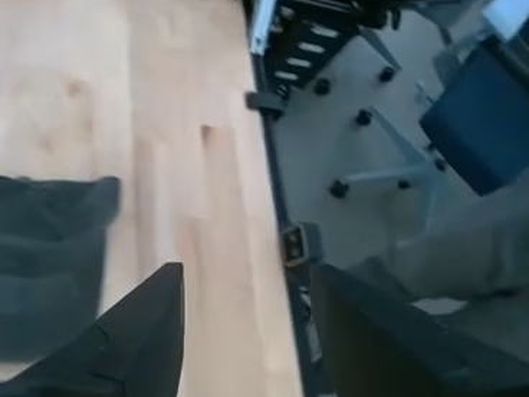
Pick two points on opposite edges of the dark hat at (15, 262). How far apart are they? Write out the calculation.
Real size ≈ 17.9 cm
Endpoints: (7, 360), (23, 180)
Size in pixels = √((23 - 7)² + (360 - 180)²) = 181 px
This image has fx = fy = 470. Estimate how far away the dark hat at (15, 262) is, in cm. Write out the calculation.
Distance from the camera = focal length × real size / size in pixels = 470 × 17.9 / 181 = 46.5 cm
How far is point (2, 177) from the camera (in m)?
0.48
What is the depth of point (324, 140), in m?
1.84
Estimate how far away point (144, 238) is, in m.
0.53
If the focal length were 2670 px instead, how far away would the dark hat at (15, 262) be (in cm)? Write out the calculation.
Distance from the camera = focal length × real size / size in pixels = 2670 × 17.9 / 181 = 264.0 cm
